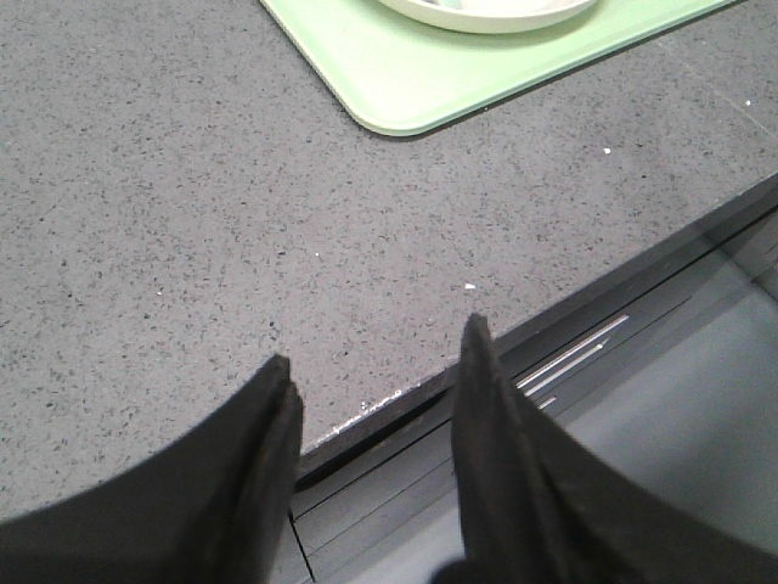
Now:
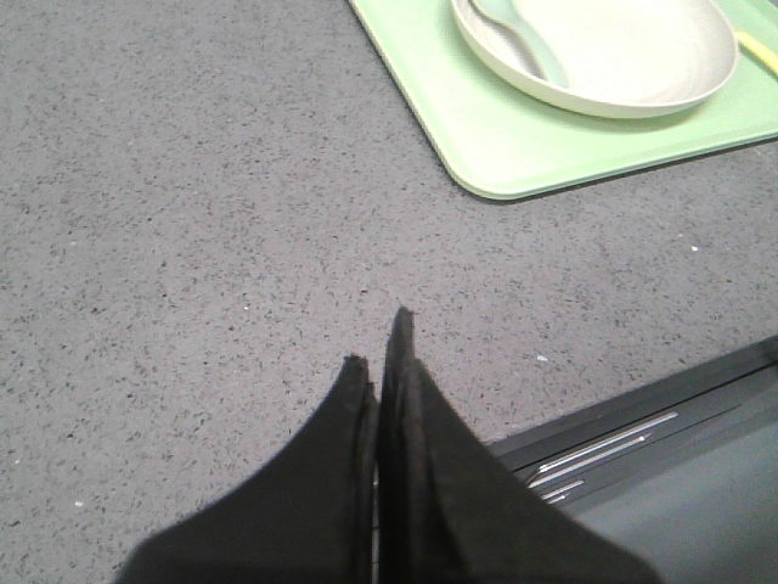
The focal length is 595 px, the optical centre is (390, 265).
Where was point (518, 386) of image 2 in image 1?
[449, 318]
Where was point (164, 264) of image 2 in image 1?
[65, 263]
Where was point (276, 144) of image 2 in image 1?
[166, 117]
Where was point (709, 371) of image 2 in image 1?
[637, 268]
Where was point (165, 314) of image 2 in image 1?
[74, 315]
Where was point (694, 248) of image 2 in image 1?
[607, 150]
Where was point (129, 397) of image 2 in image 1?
[49, 406]
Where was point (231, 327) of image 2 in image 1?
[146, 315]
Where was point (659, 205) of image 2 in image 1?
[568, 113]
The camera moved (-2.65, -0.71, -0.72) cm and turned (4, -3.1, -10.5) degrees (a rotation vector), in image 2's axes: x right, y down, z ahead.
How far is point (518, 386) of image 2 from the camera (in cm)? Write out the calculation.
Same point in image 1: (449, 318)
Lens distortion: small
Corrected for the turn = (449, 318) rotated by (-4, 3.1, 10.5) degrees = (468, 373)
Parallax in x = 468 - 518 = -50 px
Pixels from centre = 468 - 390 = 78 px
Depth = (focal length · move right - pixels from centre · move ahead) / parallax = (595 · (-2.65) - 78 · (-0.72)) / (-50) = (-1576.75 - (-56.16)) / (-50) = -1520.59 / (-50) = 30.4 cm
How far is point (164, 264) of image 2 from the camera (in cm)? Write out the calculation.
Same point in image 1: (65, 263)
Lens distortion: small
Corrected for the turn = (65, 263) rotated by (-4, 3.1, 10.5) degrees = (108, 249)
Parallax in x = 108 - 164 = -56 px
Pixels from centre = 108 - 390 = -282 px
Depth = (focal length · move right - pixels from centre · move ahead) / parallax = (595 · (-2.65) - (-282) · (-0.72)) / (-56) = (-1576.75 - 203.04) / (-56) = -1779.79 / (-56) = 31.8 cm
